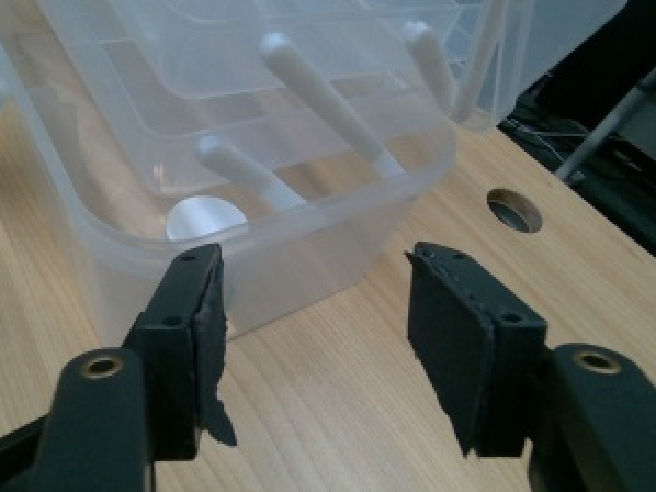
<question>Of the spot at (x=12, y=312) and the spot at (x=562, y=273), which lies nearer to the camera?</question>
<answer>the spot at (x=12, y=312)</answer>
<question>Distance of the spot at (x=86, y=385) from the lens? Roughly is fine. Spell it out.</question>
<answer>six centimetres</answer>
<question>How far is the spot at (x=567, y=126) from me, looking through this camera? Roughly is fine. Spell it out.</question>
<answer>one hundred ninety-seven centimetres</answer>
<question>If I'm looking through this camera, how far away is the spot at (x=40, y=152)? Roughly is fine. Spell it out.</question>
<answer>sixteen centimetres</answer>
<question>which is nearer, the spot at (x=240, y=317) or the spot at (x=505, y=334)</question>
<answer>the spot at (x=505, y=334)</answer>
